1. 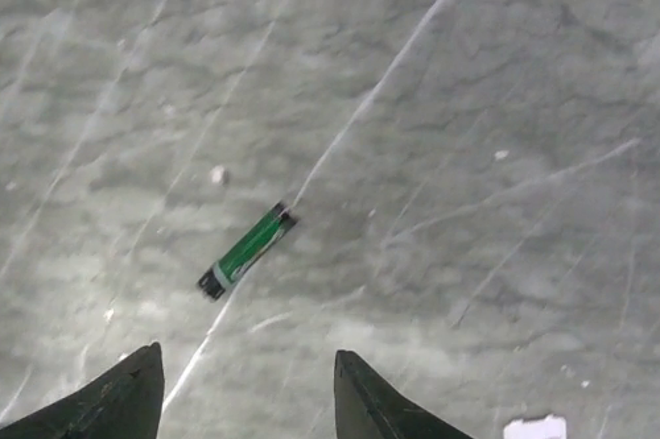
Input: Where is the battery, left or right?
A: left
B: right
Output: A
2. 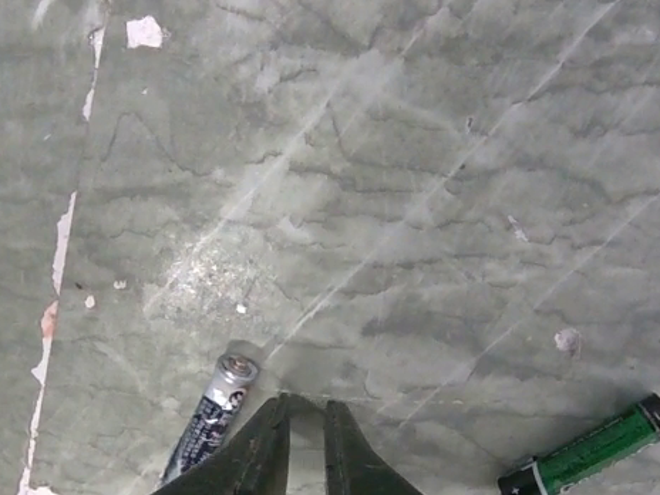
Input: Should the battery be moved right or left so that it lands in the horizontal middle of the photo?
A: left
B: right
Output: A
